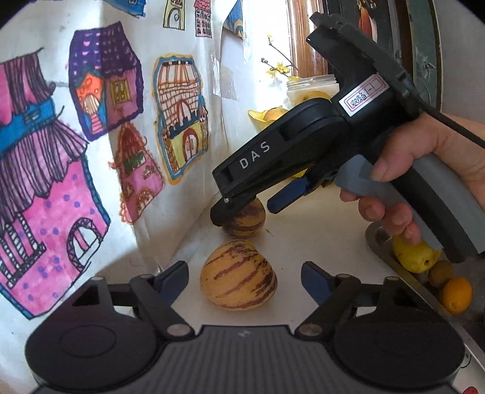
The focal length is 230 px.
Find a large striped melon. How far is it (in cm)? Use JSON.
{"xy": [238, 279], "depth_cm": 13.9}
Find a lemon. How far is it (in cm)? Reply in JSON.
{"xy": [418, 257], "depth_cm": 14.4}
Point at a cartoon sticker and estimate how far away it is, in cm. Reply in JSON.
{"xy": [182, 131], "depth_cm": 17.3}
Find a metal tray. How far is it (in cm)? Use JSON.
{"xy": [382, 251], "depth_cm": 18.6}
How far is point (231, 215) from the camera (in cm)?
17.6
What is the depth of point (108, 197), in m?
0.105
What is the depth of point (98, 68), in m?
0.081
